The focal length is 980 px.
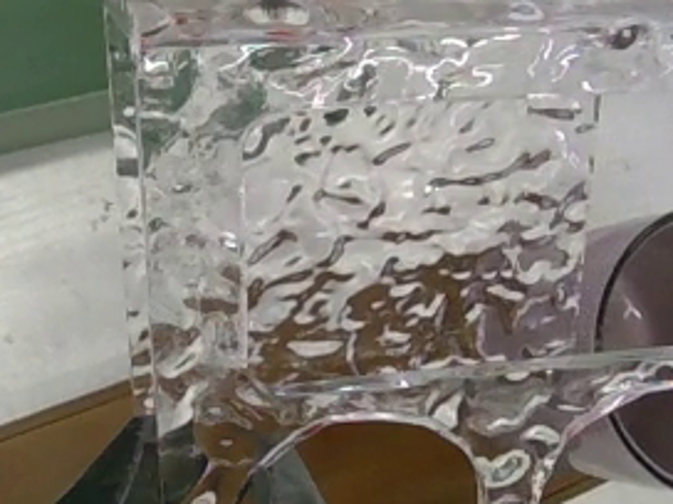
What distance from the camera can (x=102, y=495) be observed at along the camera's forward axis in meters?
0.106

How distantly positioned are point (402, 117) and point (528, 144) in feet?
0.057

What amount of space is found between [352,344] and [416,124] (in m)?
0.029

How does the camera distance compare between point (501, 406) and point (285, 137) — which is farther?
point (501, 406)

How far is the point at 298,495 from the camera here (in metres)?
0.109

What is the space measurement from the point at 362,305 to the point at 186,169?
0.029 m

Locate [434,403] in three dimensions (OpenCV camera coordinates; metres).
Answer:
(0.013, 0.021, 0.133)

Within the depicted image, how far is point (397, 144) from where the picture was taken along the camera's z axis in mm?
118

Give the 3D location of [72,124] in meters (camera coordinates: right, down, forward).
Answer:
(-0.089, -0.043, 0.326)

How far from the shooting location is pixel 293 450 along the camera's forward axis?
0.125 m

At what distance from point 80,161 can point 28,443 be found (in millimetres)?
105

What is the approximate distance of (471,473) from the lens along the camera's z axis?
142 mm

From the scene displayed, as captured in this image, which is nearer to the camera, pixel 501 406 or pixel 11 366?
pixel 501 406

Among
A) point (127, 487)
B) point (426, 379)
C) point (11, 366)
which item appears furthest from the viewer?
point (11, 366)

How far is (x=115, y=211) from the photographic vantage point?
0.350 meters

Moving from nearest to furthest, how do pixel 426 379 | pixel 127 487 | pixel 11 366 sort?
pixel 127 487
pixel 426 379
pixel 11 366

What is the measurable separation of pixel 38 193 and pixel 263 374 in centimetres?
24.1

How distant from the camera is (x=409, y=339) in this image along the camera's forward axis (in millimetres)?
128

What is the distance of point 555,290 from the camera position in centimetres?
13.4

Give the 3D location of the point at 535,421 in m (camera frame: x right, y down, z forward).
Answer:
(0.028, 0.024, 0.139)

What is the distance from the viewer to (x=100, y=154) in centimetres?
35.1
